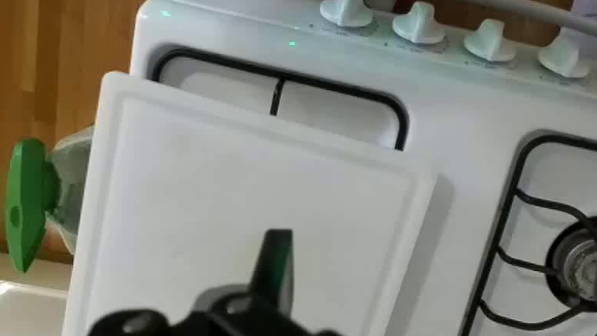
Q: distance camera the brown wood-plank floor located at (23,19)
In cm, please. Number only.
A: 146.6
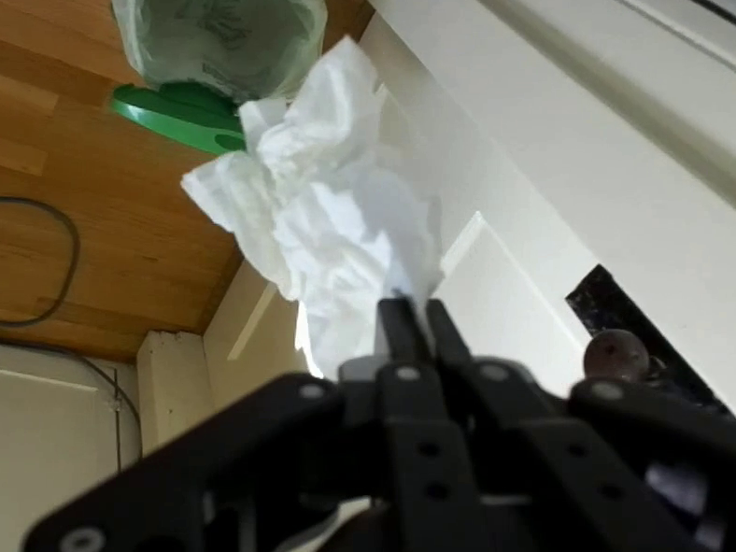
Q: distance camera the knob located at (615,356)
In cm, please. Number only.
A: 59.3
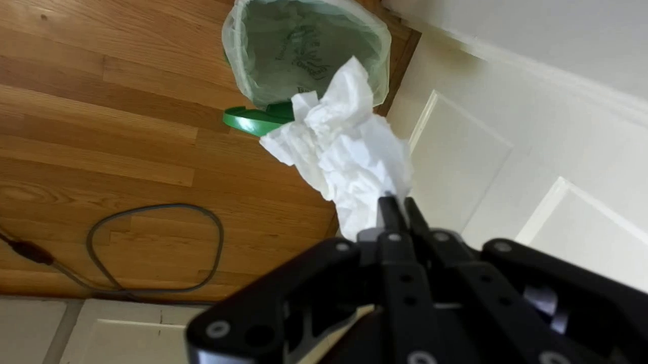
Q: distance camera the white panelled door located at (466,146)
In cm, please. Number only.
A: 68.8
